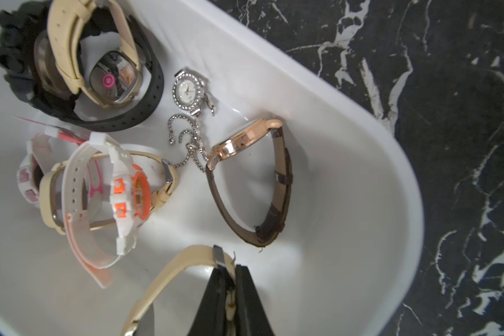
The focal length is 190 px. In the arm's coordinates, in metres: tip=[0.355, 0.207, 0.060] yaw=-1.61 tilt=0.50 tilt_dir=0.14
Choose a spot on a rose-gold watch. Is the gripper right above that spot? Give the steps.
Rose-gold watch: at (260, 238)
Where the gripper would land: (240, 241)
Error right in the image ≈ 0.015 m
Error up in the image ≈ 0.008 m
Image right, in the arm's axes = (cos(yaw), sin(yaw)) = (cos(-1.61), sin(-1.61)) = (-0.039, -0.999)
Image up, in the arm's axes = (-sin(yaw), cos(yaw)) = (0.999, -0.039)
Move = error right × image right + error up × image up = 0.015 × (-0.039, -0.999) + 0.008 × (0.999, -0.039) = (0.007, -0.015) m
Goal = tip + move = (0.355, 0.207) + (0.007, -0.015) = (0.362, 0.192) m
Length of the move = √(0.007² + (-0.015)²) = 0.017 m
Lined up (within 0.02 m)? 0.017 < 0.02, so yes
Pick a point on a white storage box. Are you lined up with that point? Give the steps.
White storage box: at (26, 268)
Where the gripper would land: (240, 241)
Error right in the image ≈ -0.122 m
Error up in the image ≈ -0.006 m
Image right, in the arm's axes = (cos(yaw), sin(yaw)) = (cos(-1.61), sin(-1.61)) = (-0.039, -0.999)
Image up, in the arm's axes = (-sin(yaw), cos(yaw)) = (0.999, -0.039)
Move = error right × image right + error up × image up = -0.122 × (-0.039, -0.999) + (-0.006) × (0.999, -0.039) = (-0.001, 0.122) m
Goal = tip + move = (0.355, 0.207) + (-0.001, 0.122) = (0.354, 0.329) m
Length of the move = √((-0.001)² + 0.122²) = 0.122 m
Lined up (within 0.02 m)? 0.122 ≥ 0.02, so no
